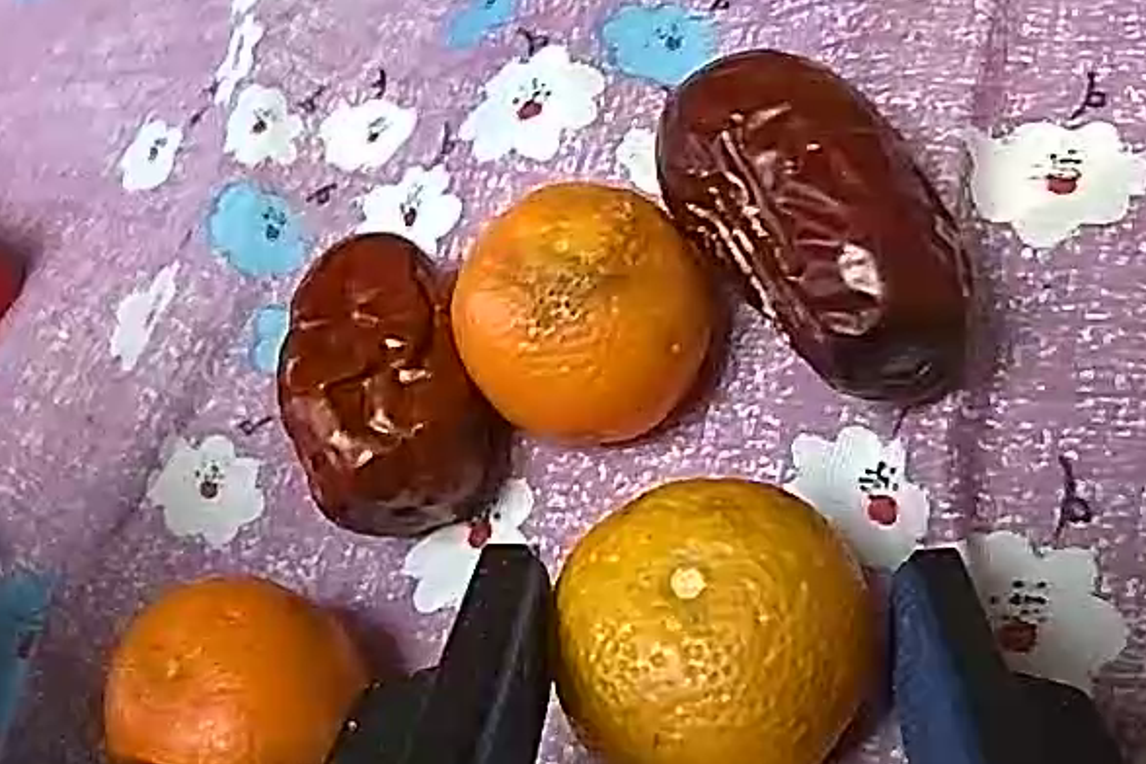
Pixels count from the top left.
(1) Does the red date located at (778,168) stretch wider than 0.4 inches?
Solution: Yes.
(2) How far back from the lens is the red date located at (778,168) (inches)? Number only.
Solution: 5.4
